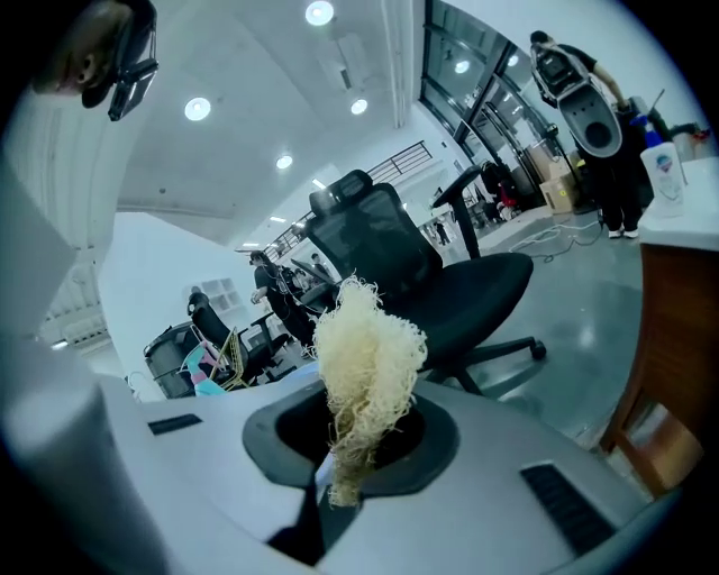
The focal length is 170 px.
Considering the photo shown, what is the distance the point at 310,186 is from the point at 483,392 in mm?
6845

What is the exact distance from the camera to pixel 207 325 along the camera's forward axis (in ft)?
3.525

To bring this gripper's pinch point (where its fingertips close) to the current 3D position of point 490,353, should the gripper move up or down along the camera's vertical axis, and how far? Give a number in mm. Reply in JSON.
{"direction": "down", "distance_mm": 204}

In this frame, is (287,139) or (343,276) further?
(287,139)

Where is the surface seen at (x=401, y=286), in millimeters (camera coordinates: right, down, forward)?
(195, 4, 747)

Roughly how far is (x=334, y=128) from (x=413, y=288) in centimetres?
616.1

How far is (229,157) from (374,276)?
6077 millimetres

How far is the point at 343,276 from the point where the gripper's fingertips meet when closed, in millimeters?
651

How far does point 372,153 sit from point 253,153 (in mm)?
3827

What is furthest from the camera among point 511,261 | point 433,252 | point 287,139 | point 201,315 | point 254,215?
point 254,215

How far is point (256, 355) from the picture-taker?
1.195 m

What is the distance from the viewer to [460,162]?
3.528 metres

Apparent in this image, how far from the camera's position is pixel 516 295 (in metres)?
0.296

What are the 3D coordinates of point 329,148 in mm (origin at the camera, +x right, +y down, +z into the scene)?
(-969, -4686, 4819)

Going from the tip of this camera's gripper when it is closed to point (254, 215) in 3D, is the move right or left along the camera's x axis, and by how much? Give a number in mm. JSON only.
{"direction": "left", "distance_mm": 4184}

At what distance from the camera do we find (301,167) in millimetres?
5126

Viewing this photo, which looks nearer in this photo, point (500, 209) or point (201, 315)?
point (201, 315)

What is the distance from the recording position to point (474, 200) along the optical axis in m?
3.730

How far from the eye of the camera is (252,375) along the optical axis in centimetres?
115.4

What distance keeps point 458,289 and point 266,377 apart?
168.6 centimetres

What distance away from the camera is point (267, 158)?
4.351 metres

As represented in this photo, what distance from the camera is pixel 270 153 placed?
420.4cm

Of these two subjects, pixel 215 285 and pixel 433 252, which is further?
pixel 215 285

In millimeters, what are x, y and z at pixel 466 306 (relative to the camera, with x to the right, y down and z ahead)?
(255, 47, 357)

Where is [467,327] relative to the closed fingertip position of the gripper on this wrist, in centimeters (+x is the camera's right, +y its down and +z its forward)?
(23.1, 3.1, 20.0)

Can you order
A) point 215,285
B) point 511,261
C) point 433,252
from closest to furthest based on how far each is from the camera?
point 511,261 < point 433,252 < point 215,285

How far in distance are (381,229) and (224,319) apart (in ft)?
10.127
